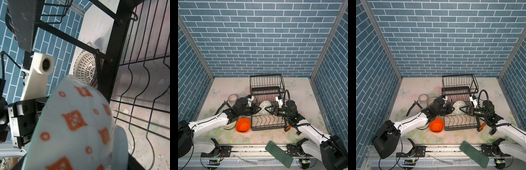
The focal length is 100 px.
Input: my fingertips and the patterned bowl at column 73, row 131: how far apart, in meters?
Output: 0.050 meters
